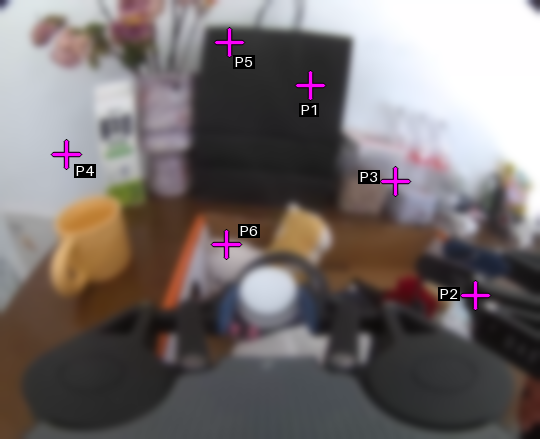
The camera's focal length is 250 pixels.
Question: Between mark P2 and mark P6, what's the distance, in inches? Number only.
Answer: 8.9

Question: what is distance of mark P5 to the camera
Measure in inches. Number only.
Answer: 13.3

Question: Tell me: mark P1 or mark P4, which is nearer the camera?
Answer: mark P1

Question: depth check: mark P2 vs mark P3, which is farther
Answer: mark P3

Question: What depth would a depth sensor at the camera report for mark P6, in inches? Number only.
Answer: 10.2

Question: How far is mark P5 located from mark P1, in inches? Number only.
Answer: 6.2

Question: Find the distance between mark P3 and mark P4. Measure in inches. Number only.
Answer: 33.8

